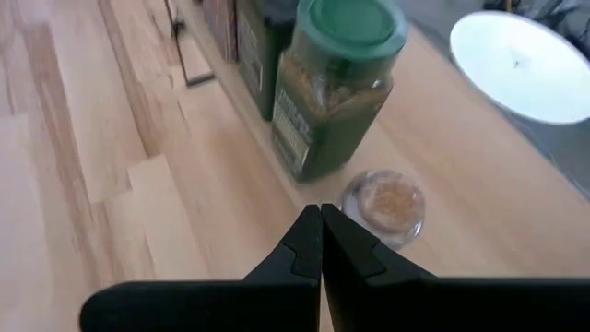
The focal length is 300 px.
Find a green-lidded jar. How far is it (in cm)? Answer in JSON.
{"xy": [335, 82], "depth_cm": 12.0}
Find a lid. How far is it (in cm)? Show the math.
Position in the image: (357, 28)
Edge pixels: (305, 30), (407, 30)
Size in the image = 407 - 305 = 102 px
Actual size ~ 4.1 cm
Distance from the camera = focal length * actual size / size in the image = 300 * 4.1 / 102 = 12.1 cm
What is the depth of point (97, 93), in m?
0.39
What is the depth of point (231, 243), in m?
0.32
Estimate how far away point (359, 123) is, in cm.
15.3
